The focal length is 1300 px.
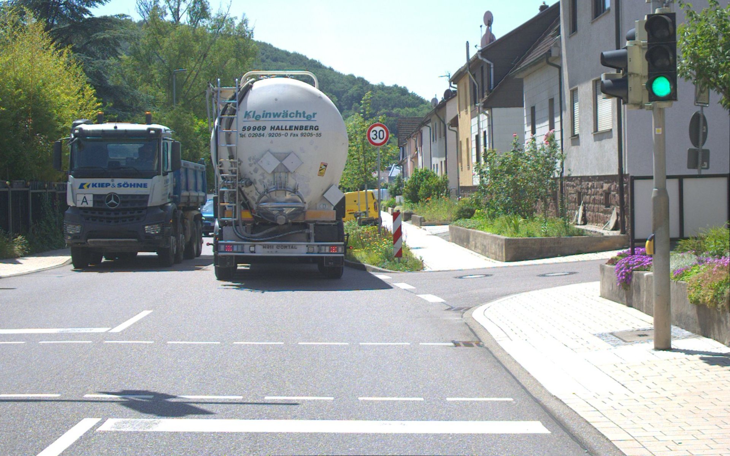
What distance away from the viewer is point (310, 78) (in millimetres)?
23413

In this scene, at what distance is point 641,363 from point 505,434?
3.36m

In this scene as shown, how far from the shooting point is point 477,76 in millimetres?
64973

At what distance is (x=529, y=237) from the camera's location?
93.0 feet

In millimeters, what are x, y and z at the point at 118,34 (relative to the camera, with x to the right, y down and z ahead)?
(-13121, -10101, 70084)

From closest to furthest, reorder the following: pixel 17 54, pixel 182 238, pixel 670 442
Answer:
pixel 670 442 → pixel 182 238 → pixel 17 54

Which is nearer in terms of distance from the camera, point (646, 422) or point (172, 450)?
point (172, 450)

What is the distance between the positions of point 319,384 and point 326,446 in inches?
113

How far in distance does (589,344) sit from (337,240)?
33.9ft

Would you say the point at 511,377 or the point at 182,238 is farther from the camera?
the point at 182,238

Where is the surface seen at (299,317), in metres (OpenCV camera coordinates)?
(-0.84, 1.24, 17.22)

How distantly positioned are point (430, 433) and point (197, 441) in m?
1.57

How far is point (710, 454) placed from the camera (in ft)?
25.0

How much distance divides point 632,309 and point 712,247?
1355 millimetres

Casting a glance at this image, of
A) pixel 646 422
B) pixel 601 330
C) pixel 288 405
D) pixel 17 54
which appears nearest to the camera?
pixel 646 422

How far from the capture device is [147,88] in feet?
248

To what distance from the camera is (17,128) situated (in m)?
35.9

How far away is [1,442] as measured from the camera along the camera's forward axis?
8233mm

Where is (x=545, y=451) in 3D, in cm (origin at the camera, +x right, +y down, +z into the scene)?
(113, 141, 808)

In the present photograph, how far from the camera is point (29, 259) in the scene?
3221 cm

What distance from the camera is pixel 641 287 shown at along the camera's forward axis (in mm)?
16185

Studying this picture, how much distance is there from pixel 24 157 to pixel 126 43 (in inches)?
1446

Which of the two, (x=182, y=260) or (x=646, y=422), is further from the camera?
(x=182, y=260)
